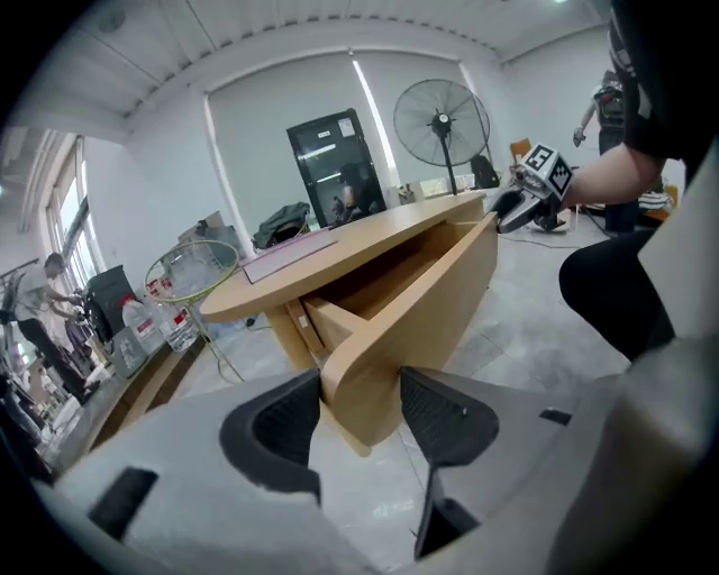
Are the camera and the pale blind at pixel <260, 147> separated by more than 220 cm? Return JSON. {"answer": false}
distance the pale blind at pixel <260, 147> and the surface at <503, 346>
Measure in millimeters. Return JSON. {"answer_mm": 2393}
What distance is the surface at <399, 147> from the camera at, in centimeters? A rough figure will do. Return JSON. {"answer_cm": 161}
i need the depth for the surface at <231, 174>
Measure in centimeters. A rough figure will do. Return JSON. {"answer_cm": 133}
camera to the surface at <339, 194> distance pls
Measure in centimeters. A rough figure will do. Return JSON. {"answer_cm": 85}
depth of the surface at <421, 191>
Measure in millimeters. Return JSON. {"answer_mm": 1646}
